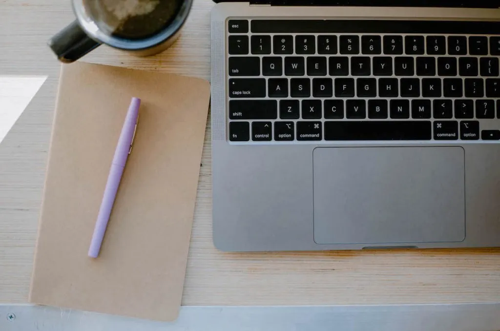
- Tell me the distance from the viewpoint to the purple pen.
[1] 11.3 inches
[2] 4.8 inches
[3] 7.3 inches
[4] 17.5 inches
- [4] 17.5 inches
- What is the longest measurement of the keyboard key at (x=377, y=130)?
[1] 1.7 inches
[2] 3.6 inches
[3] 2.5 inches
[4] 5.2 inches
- [2] 3.6 inches
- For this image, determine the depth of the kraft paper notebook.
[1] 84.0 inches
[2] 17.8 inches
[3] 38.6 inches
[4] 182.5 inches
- [2] 17.8 inches
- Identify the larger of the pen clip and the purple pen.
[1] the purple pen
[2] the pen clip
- [1] the purple pen
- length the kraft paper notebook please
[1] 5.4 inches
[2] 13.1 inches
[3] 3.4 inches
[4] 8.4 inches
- [4] 8.4 inches
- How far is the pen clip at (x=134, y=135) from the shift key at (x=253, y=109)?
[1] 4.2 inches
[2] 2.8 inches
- [1] 4.2 inches
